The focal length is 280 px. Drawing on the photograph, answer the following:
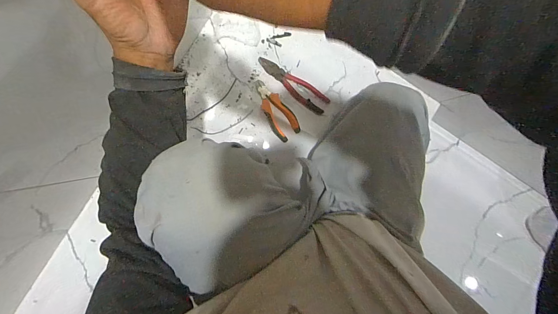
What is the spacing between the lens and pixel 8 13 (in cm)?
26.2

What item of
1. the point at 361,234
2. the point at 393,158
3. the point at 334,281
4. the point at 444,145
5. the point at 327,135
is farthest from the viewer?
the point at 444,145

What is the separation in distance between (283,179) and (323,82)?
25.9cm

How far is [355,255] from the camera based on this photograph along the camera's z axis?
32.5 cm

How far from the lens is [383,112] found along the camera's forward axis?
1.870 ft

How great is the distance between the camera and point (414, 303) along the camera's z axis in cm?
23.5

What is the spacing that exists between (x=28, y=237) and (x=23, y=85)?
0.34m

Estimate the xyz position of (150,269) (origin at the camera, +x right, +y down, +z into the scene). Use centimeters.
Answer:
(-13.1, 11.5, 28.5)

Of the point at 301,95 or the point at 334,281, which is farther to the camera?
the point at 301,95

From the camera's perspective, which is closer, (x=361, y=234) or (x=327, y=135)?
(x=361, y=234)

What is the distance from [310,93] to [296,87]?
39 mm

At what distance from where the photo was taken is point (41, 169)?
0.44m

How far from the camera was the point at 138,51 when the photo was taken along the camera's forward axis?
296 mm

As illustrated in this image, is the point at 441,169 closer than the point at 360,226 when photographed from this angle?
No

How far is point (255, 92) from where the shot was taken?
66.6 centimetres

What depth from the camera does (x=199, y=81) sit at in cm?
66.0

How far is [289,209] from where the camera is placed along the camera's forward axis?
0.38 m

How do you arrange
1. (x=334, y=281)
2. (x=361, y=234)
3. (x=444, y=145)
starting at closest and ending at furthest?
(x=334, y=281) < (x=361, y=234) < (x=444, y=145)

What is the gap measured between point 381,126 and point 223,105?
1.190 feet

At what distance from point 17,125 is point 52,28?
0.444ft

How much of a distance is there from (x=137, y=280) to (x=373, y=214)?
1.307ft

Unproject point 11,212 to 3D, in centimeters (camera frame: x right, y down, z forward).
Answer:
(-41.4, 8.6, 43.0)

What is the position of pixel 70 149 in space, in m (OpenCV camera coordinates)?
(-0.350, -0.012, 0.468)
